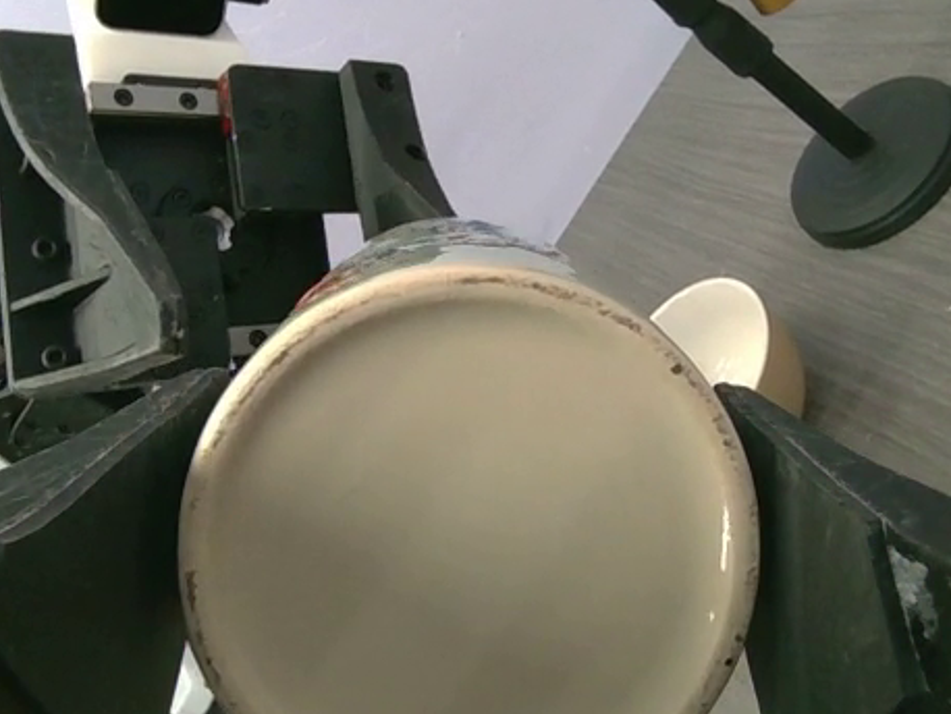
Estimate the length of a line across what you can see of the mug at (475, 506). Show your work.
Physical span ≈ 6.9 cm
Endpoints: (183, 506), (754, 506)
Span in pixels = 754 − 183 = 571 px
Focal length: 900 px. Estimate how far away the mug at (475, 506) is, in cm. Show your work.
Depth = focal length × physical span ÷ span in pixels = 900 × 6.9 ÷ 571 = 10.9 cm
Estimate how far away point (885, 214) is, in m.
0.478
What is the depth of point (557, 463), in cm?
10.9
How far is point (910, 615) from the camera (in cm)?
8.0
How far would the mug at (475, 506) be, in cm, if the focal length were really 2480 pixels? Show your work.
Depth = focal length × physical span ÷ span in pixels = 2480 × 6.9 ÷ 571 = 30.0 cm
